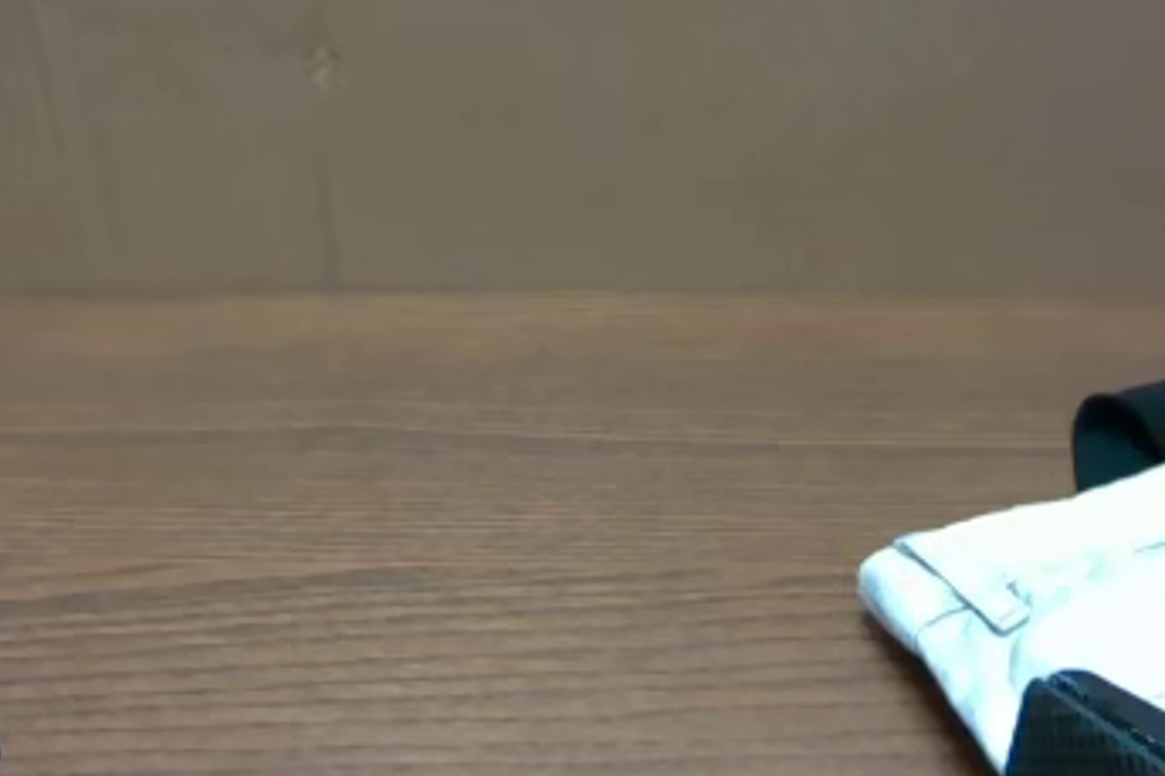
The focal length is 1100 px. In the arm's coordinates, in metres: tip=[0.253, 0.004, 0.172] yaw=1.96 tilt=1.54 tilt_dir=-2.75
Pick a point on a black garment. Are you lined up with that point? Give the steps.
Black garment: pixel (1136, 428)
Where the gripper would land if it went straight down: below the image
Gap right in the image ≈ 0.261 m
Gap up in the image ≈ 0.322 m
Image right, in the arm's axes = (cos(yaw), sin(yaw)) = (cos(1.96), sin(1.96)) = (-0.379, 0.925)
Image up, in the arm's axes = (-sin(yaw), cos(yaw)) = (-0.925, -0.379)
Move = gap right × image right + gap up × image up = 0.261 × (-0.379, 0.925) + 0.322 × (-0.925, -0.379) = (-0.397, 0.119) m
Goal = tip + move = (0.253, 0.004) + (-0.397, 0.119) = (-0.144, 0.123) m
Distance to move = √((-0.397)² + 0.119²) = 0.414 m
Lined up (within 0.02 m)? 0.414 ≥ 0.02, so no
